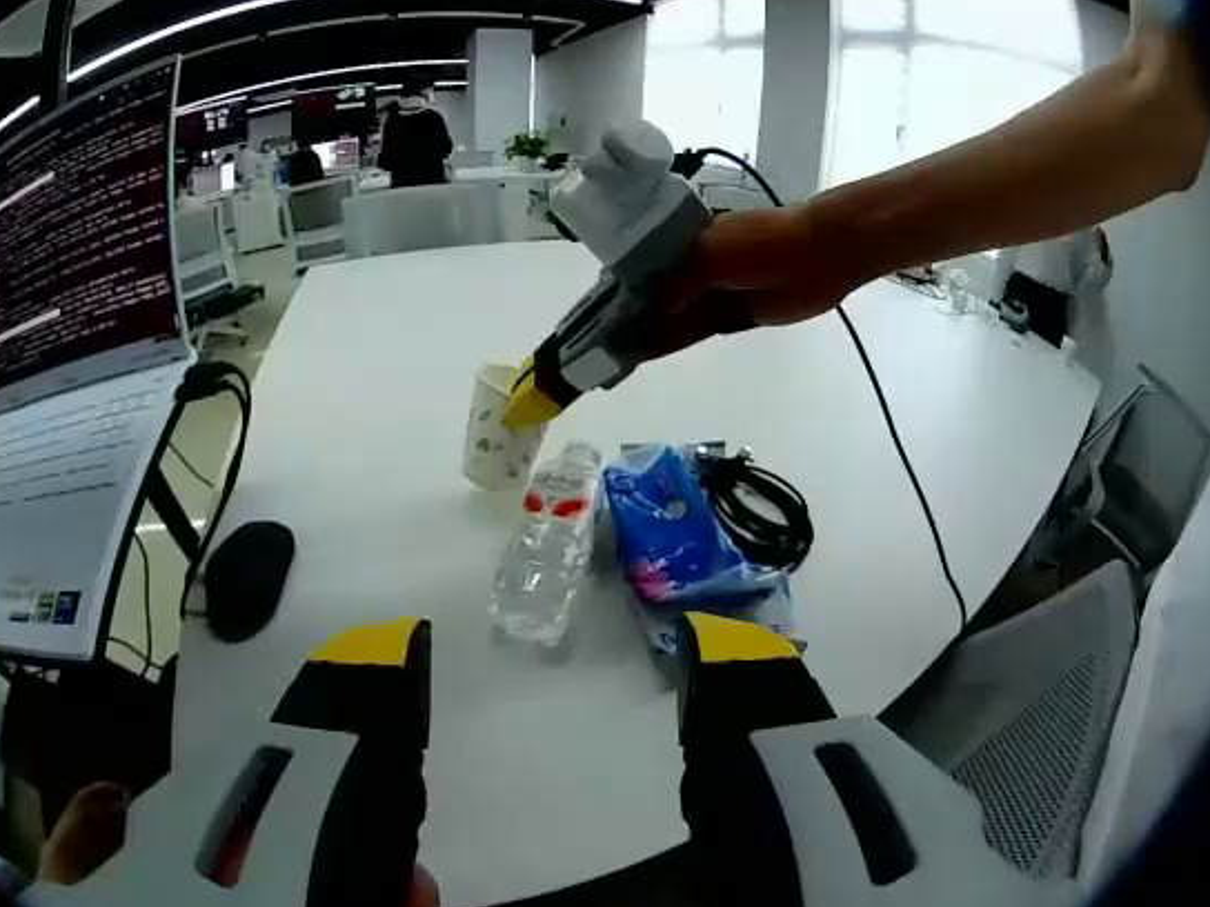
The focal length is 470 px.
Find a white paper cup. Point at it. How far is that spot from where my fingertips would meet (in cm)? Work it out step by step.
Where the fingertips would meet: pixel (545, 596), depth: about 12.4 cm
White paper cup: pixel (499, 459), depth: about 33.7 cm
Forward = object depth - fingertip depth = 33.7 - 12.4 = 21.3 cm
Right of the fingertips: about -3.8 cm
Down from the fingertips: about -1.9 cm
Total distance = sqrt(forward^2 + right^2 + down^2) = sqrt(21.3^2 + (-3.8)^2 + (-1.9)^2) = 21.7 cm
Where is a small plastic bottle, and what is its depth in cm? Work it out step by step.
Pixel: (543, 565)
Opposite edges: (520, 531), (589, 554)
Apparent size = sqrt((589 - 520)^2 + (554 - 531)^2) = 73 px
Actual size: about 4.6 cm
Depth = focal length * actual size / apparent size = 470 * 4.6 / 73 = 29.6 cm
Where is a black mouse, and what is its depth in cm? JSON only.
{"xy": [245, 574], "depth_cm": 26.3}
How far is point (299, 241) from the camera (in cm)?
209.7
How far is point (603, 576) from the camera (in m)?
0.315
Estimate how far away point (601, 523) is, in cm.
35.5
